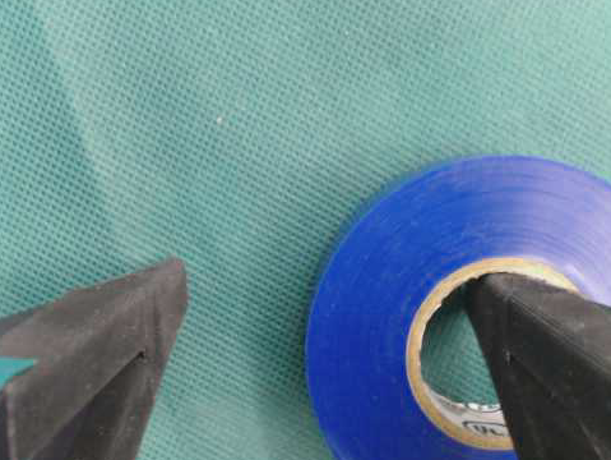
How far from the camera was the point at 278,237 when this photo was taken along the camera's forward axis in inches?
6.66

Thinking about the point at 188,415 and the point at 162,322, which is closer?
the point at 162,322

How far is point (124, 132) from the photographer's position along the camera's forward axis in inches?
6.52

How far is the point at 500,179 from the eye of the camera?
6.19 inches

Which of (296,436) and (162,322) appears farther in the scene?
(296,436)

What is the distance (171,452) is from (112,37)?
0.286 feet

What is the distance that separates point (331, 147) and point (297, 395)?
53 millimetres

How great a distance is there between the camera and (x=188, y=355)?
0.560 ft

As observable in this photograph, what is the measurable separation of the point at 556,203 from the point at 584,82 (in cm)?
3.0

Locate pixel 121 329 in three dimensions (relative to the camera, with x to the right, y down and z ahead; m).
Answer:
(-0.029, 0.016, 0.129)

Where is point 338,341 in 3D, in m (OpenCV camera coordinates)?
(0.006, 0.022, 0.158)

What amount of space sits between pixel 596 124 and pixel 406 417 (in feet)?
0.238

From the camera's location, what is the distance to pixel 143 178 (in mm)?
167

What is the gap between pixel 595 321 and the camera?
0.117m

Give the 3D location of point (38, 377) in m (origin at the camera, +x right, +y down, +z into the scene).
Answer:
(-0.033, 0.018, 0.100)

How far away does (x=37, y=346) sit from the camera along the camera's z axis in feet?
0.360

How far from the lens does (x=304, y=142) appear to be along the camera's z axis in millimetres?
167

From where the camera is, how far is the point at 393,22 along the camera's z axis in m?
0.166

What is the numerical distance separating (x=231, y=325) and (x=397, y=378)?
3.7 cm

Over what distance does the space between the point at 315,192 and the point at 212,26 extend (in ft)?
0.129
